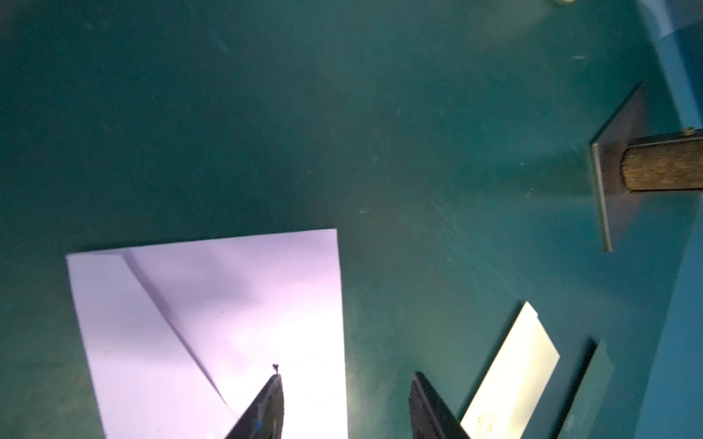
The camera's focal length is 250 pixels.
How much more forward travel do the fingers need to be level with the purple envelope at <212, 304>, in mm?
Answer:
28 mm
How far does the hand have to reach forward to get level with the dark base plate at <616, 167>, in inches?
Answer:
9.0 in
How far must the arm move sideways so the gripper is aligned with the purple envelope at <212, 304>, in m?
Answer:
left by 0.064 m
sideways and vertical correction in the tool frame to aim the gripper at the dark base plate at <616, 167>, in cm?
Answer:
right by 31.7 cm, up by 2.4 cm
